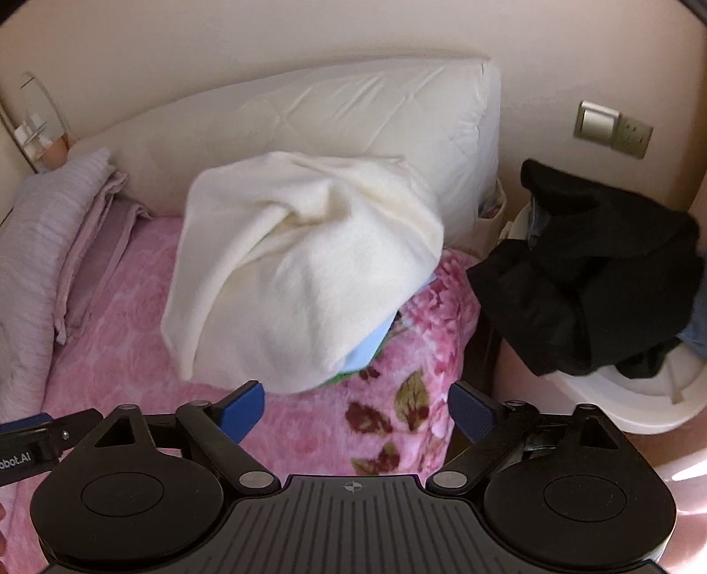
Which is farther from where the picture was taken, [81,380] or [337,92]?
[81,380]

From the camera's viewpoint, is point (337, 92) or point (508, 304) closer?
point (508, 304)

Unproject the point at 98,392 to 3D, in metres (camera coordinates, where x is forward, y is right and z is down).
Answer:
(0.535, -0.544, 0.176)

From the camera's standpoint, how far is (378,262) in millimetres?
346

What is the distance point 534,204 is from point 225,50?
704 millimetres

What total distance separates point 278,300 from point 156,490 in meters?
0.302

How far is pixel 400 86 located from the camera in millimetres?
406

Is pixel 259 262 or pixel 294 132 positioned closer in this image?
pixel 259 262

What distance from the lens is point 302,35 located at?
1.565 ft

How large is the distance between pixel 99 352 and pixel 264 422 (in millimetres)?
491

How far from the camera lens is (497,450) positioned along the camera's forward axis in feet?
0.227

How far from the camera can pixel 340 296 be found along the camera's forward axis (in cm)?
33.2

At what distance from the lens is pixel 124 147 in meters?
0.640

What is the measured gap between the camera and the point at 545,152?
0.535 metres

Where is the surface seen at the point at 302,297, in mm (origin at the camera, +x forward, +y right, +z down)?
(335, -52, -13)

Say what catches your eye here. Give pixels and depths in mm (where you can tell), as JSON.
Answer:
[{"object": "white basket", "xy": [641, 402]}, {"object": "bedspread", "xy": [398, 398], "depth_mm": 404}, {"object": "garment", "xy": [305, 283], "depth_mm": 333}]

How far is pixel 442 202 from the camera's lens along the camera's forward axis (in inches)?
19.45

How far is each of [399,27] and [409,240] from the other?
42.5 cm
